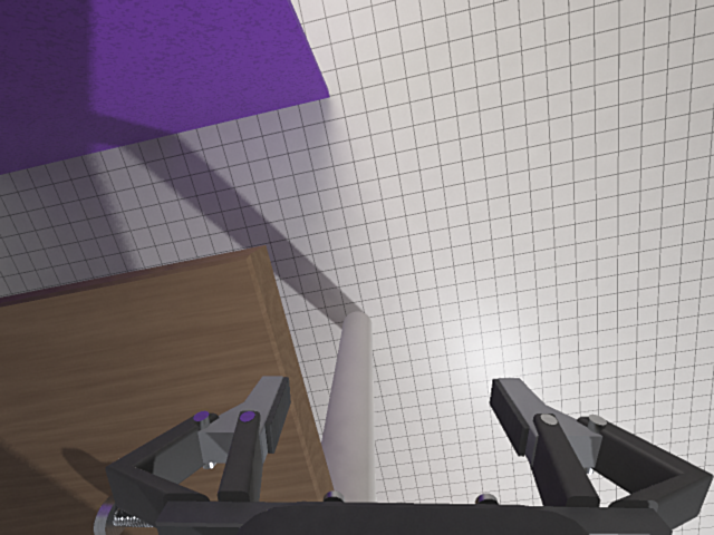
(1) Please estimate how far the bolt located at (114, 519) lies from pixel (687, 424). Give it in centimetres. Round it. Just the number.
Solution: 152
(2) need distance pixel (61, 98) to pixel (89, 44)
Give it in centimetres. Round it. Just the number.
Solution: 20
(3) Would you say pixel (89, 44) sits under 16 centimeters away from the camera? Reply YES or NO.
Solution: NO
(4) Tell me how far into the scene the bolt located at (114, 519) sits, measured from the camera. Give it in centimetres. Round it. Just the number.
Solution: 19
